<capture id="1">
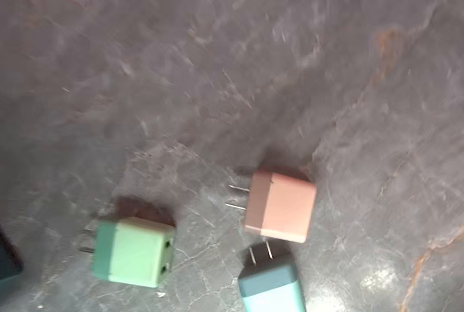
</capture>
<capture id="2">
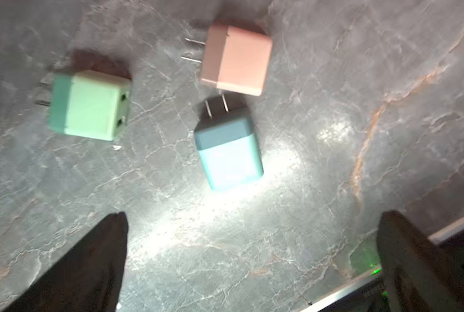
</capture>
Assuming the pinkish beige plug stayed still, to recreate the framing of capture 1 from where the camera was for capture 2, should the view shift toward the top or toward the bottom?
Toward the top

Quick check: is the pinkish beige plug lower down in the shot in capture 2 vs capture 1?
No

